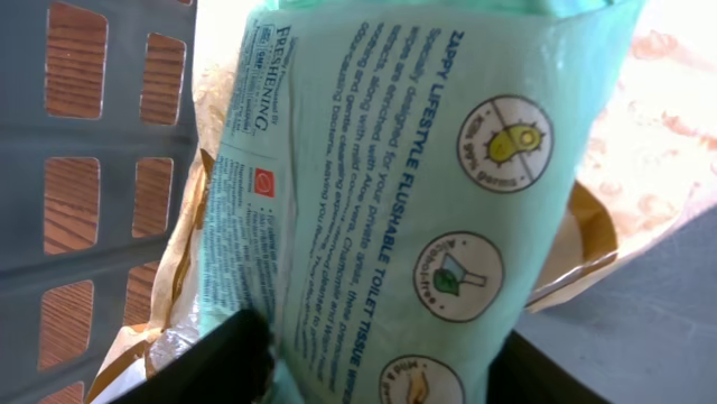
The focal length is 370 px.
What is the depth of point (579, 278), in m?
0.088
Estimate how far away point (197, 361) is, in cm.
6.5
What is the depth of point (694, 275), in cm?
9.3
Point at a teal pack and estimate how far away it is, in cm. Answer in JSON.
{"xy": [417, 106], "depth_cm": 6.1}
